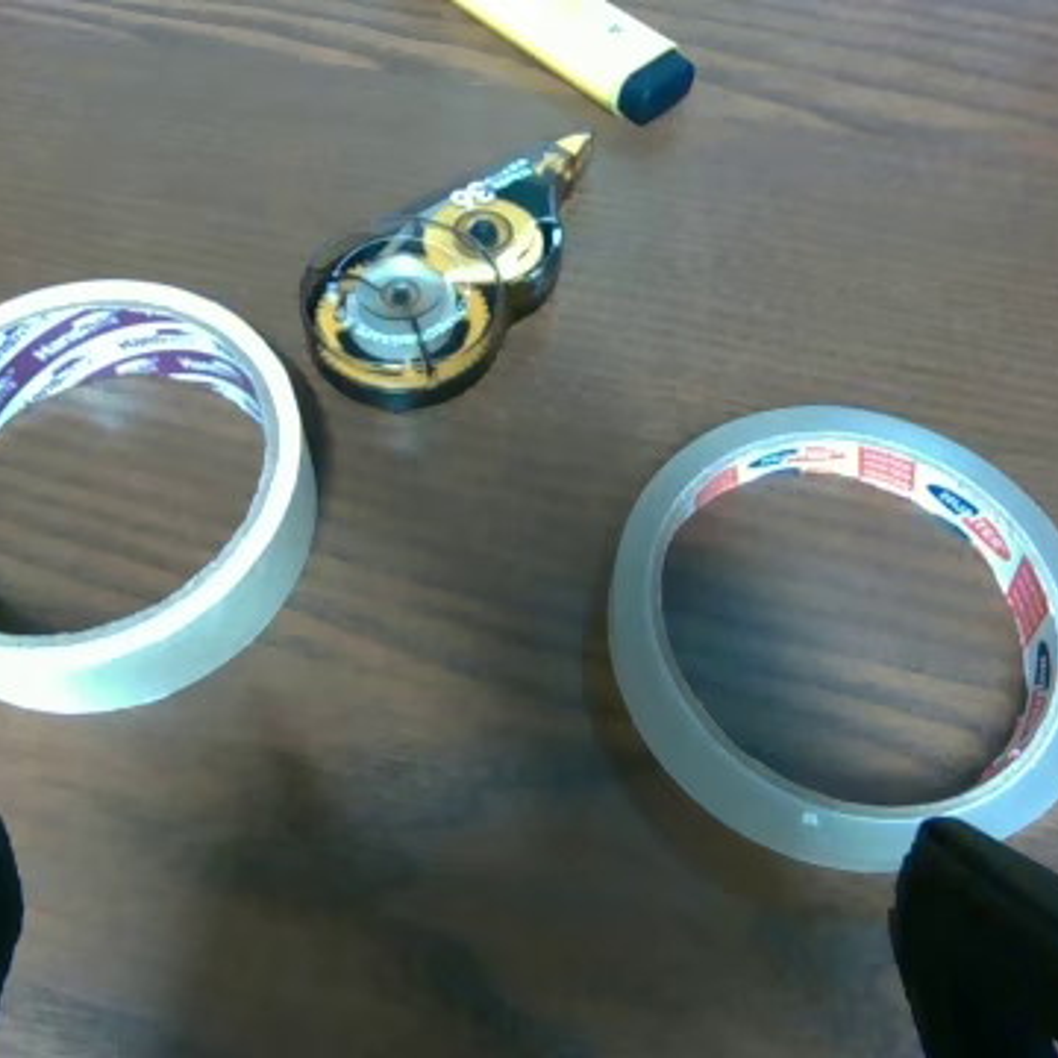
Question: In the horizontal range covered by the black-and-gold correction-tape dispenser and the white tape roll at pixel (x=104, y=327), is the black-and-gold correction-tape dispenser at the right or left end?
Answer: Right

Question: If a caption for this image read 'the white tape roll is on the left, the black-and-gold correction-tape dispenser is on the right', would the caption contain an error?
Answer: No

